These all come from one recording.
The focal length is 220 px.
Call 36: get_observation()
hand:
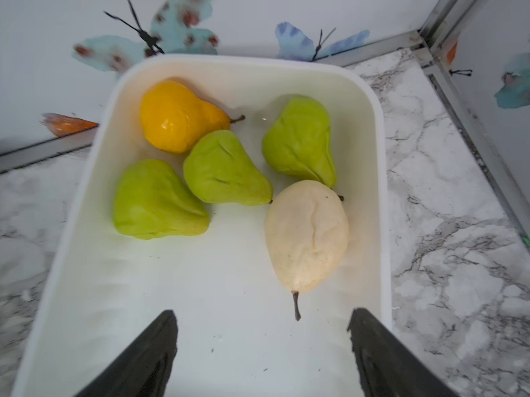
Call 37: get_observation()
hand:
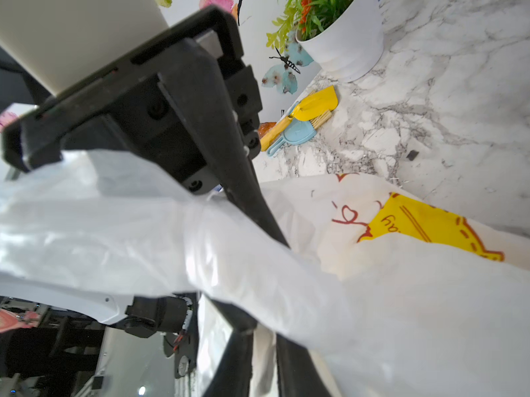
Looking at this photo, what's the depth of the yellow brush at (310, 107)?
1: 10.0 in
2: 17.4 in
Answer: 2: 17.4 in
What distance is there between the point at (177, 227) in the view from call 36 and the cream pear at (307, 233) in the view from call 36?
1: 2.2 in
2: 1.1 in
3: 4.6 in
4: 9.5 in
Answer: 3: 4.6 in
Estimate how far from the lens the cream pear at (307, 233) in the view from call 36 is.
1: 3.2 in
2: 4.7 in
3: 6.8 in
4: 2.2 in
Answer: 3: 6.8 in
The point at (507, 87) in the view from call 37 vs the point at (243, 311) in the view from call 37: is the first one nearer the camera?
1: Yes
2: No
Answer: 2: No
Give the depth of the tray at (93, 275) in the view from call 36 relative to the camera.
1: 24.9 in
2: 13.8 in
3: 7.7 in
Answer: 3: 7.7 in
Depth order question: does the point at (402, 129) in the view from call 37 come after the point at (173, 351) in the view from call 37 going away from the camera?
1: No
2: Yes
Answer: 1: No
